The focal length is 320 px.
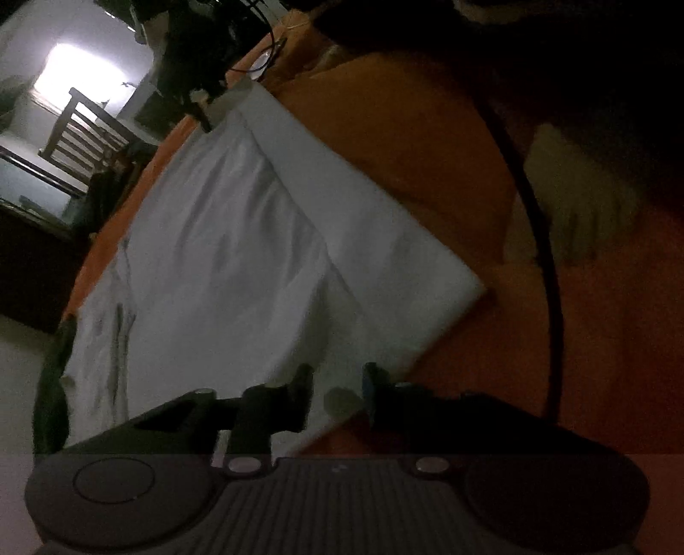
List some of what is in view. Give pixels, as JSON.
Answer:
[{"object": "orange bed", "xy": [385, 150]}]

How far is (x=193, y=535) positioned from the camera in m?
0.04

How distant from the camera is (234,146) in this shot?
34.4cm

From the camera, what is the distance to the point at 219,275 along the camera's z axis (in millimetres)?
274

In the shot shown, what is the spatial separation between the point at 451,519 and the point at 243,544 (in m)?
0.04

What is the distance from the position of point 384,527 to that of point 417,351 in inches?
4.85

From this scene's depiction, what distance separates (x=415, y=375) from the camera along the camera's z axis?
16.4cm

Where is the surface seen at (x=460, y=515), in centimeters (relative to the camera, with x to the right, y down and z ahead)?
(2.2, 3.9, 4.7)

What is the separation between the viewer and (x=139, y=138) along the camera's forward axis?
3.446 feet

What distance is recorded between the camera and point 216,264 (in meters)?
0.28

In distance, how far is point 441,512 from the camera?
0.05 m

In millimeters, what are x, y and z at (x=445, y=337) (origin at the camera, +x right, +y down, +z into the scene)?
(54, 17, 162)

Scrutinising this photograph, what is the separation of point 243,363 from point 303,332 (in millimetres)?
60

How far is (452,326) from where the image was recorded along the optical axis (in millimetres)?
161

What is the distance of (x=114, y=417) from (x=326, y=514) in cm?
39.9
